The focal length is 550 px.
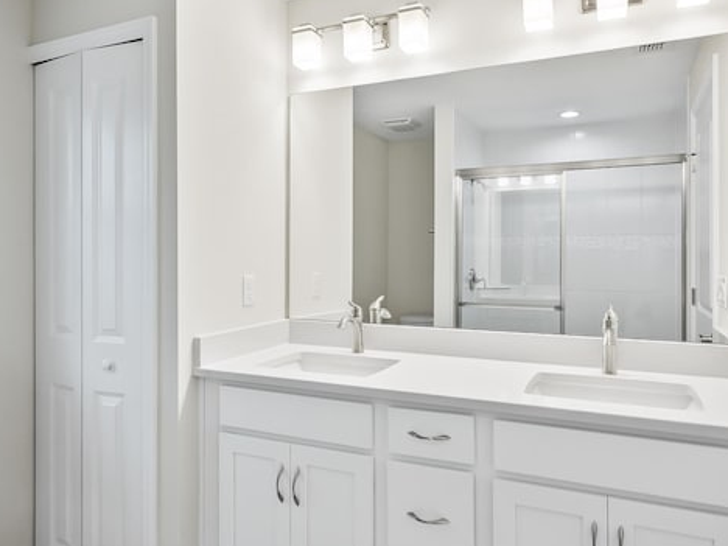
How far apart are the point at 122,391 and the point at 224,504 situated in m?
0.55

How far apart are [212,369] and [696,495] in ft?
4.84

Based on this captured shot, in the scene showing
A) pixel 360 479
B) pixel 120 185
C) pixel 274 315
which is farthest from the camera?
pixel 274 315

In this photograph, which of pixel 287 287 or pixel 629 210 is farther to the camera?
pixel 287 287

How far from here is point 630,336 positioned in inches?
74.8

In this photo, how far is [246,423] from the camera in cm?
189

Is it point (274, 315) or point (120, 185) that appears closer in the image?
point (120, 185)

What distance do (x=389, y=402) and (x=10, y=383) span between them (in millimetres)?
1510

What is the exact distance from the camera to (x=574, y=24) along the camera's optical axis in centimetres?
195

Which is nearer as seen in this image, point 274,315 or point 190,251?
point 190,251

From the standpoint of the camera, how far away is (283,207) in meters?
2.45

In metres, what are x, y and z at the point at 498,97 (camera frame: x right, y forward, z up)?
(0.52, 2.10, 0.68)

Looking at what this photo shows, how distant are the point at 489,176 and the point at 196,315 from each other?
1.21 meters

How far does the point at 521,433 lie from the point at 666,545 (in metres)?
0.41

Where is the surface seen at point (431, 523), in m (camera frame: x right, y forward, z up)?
(0.20, 1.59, -0.72)

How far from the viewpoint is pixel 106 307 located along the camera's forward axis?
2.04m

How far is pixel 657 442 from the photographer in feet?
4.44

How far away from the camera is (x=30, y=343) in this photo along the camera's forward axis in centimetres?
223

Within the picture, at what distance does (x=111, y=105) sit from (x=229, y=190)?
0.51 m

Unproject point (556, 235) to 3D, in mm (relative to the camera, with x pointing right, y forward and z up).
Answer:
(713, 2023, 139)

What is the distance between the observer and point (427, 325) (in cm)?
224

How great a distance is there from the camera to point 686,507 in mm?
1319

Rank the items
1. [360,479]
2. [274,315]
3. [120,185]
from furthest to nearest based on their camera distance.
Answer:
[274,315]
[120,185]
[360,479]
